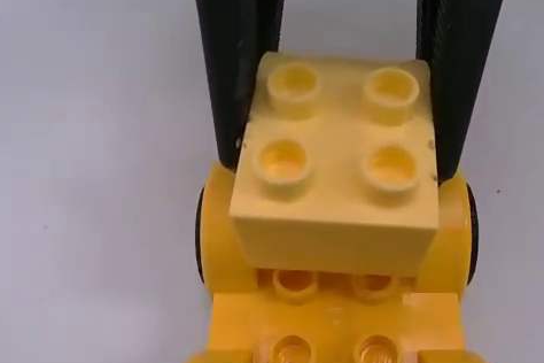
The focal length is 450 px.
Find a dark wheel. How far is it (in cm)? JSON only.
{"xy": [473, 203], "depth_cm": 10.0}
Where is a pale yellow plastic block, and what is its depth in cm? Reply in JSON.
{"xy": [335, 193], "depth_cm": 7.0}
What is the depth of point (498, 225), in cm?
12.6
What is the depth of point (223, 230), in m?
0.091
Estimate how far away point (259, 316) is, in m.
0.092
